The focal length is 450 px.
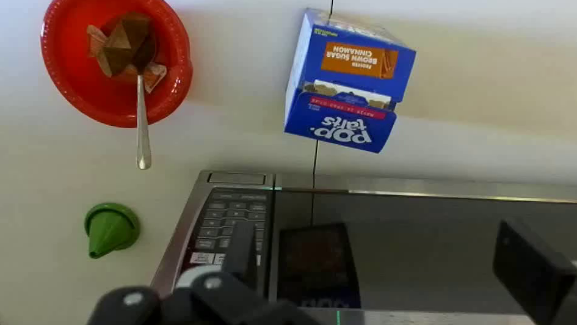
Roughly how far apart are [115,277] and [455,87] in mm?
522

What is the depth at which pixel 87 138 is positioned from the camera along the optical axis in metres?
0.55

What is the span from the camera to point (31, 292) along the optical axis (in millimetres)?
650

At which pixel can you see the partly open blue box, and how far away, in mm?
(352, 79), 376 mm

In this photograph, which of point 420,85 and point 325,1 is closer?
point 325,1

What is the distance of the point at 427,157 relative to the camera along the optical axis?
0.56m

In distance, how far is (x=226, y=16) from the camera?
1.623 ft

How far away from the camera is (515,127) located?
54.5 cm

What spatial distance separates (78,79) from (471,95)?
44.3 centimetres

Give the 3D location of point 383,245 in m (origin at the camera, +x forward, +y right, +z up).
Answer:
(0.452, 0.097, -0.085)

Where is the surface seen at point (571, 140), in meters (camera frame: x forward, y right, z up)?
(0.551, 0.349, 0.027)

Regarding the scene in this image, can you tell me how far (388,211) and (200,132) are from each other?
242 mm

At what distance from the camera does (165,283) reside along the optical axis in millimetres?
363

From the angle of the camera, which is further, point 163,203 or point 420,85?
point 163,203

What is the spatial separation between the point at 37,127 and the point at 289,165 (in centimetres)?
30.8

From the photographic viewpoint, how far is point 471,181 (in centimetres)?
55.7

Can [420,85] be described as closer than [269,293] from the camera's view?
No

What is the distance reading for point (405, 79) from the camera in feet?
1.24

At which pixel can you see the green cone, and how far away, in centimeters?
(112, 230), 57.2 centimeters
